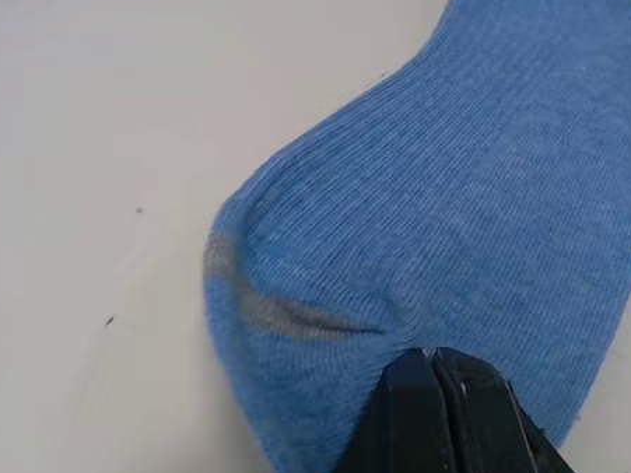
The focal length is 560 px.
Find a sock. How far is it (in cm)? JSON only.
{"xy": [470, 207], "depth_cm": 11.7}
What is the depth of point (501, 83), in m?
0.141
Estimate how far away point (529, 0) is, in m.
0.165
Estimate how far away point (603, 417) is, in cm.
10.0
